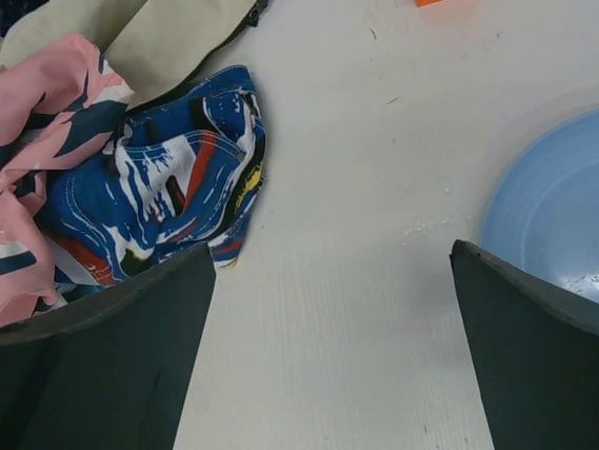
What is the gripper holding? Nothing; its jaws are open and empty.
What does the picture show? Two dark gripper jaws are above a pale surface, with a pile of colourful fabric on the left, a round blue dish partly in view on the right, and a bit of something orange at the top edge.
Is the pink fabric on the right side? No, the pink fabric is on the left side.
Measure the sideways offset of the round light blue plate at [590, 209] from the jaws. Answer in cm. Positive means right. 16.9
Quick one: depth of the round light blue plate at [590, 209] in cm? 27.2
